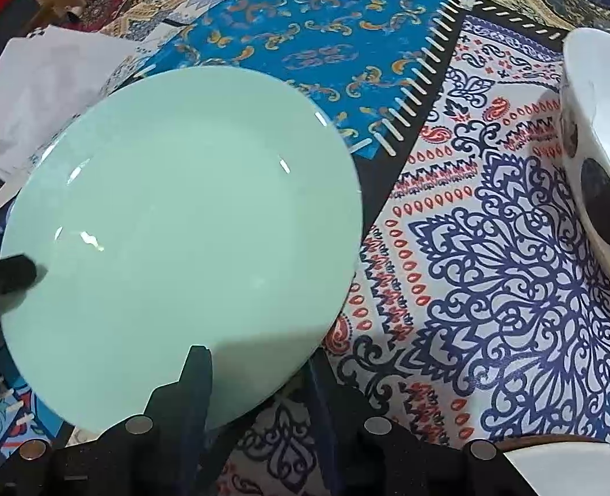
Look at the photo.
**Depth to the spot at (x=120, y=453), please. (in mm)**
56 millimetres.

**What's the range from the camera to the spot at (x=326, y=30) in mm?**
186 millimetres.

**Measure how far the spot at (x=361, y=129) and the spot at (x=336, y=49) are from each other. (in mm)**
62 millimetres.

